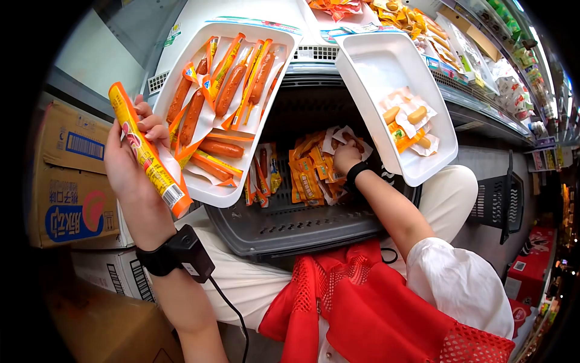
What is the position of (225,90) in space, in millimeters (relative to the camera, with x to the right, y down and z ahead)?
(-143, -182, 267)

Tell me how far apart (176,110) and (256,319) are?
41.9 cm

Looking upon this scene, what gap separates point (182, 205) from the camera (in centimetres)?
12.4

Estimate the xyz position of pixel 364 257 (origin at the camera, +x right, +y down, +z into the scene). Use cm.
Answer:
(12.0, 13.1, 36.1)

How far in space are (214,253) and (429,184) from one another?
0.50m

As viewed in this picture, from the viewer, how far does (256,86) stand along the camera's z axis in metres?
0.27

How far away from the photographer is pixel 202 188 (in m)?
0.30

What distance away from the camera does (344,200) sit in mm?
677

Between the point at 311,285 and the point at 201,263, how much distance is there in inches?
8.01

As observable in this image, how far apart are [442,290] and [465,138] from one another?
59.58 inches

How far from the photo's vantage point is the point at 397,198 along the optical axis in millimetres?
316

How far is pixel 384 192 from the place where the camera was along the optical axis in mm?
337

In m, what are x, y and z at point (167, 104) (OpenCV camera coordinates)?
(-0.257, -0.166, 0.241)

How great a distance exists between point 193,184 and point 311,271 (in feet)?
0.90

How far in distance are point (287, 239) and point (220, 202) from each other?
0.16m

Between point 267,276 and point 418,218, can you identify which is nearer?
point 418,218

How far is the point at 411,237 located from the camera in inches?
10.57

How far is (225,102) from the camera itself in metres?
0.27

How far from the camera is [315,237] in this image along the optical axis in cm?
36.4
